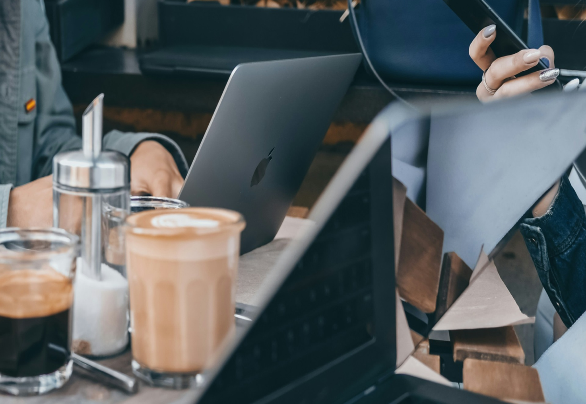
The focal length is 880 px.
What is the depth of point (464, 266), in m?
0.59
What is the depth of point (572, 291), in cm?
78.3
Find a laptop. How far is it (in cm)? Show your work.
Position in the image: (266, 139)
Edge pixels: (224, 206), (319, 57)
Size in the image = √((319 − 224)² + (206 − 57)²) = 177 px
Physical size ≈ 17.3 cm
Distance = focal length × physical size ÷ size in the image = 880 × 17.3 ÷ 177 = 86.0 cm
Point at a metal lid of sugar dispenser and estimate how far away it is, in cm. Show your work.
Position in the image: (91, 158)
Edge pixels: (91, 189), (97, 96)
Size in the image = √((97 − 91)² + (189 − 96)²) = 93 px
Physical size ≈ 6.9 cm
Distance = focal length × physical size ÷ size in the image = 880 × 6.9 ÷ 93 = 65.3 cm
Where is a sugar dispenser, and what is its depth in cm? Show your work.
Position in the image: (98, 234)
Edge pixels: (88, 106), (103, 354)
Size in the image = √((103 − 88)² + (354 − 106)²) = 248 px
Physical size ≈ 18.9 cm
Distance = focal length × physical size ÷ size in the image = 880 × 18.9 ÷ 248 = 67.1 cm
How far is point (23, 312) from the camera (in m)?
0.62
